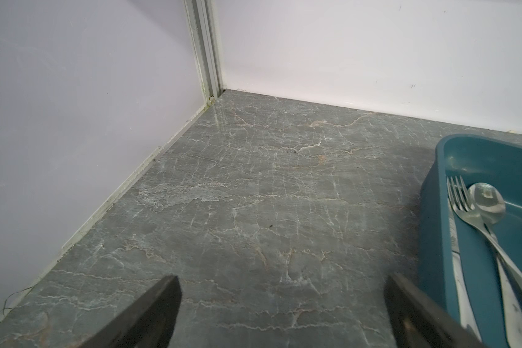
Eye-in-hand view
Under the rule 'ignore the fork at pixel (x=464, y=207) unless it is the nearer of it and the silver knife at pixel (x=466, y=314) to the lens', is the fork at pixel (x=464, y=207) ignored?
yes

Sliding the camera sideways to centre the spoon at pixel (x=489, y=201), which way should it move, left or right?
right

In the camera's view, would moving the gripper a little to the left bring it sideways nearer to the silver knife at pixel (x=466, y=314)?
no

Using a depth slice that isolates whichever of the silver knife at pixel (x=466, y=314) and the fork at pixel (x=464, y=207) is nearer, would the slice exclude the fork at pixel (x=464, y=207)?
yes

